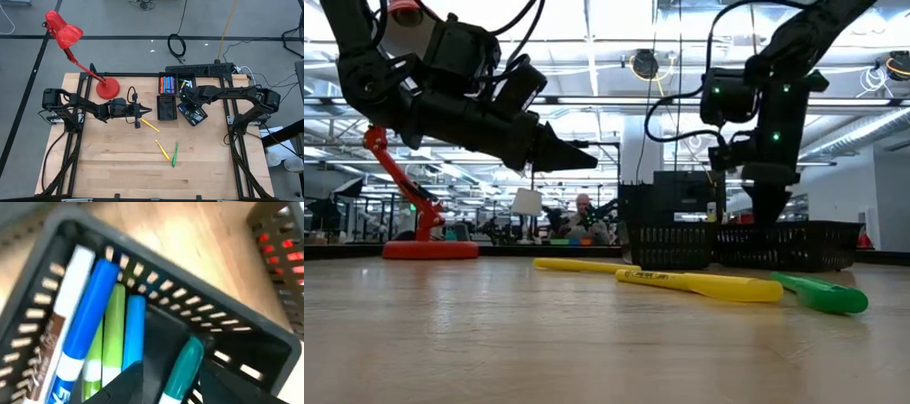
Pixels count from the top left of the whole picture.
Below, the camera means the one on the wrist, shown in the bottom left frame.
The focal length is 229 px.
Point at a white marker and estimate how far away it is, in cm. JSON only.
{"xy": [55, 345], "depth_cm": 10.2}
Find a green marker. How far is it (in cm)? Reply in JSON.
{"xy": [111, 336], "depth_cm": 11.6}
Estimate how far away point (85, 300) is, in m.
0.100
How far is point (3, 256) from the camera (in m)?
0.124
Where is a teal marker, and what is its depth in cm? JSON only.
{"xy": [176, 381], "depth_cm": 12.9}
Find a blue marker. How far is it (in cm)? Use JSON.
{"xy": [83, 336], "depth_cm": 10.2}
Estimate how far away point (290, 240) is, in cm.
10.4
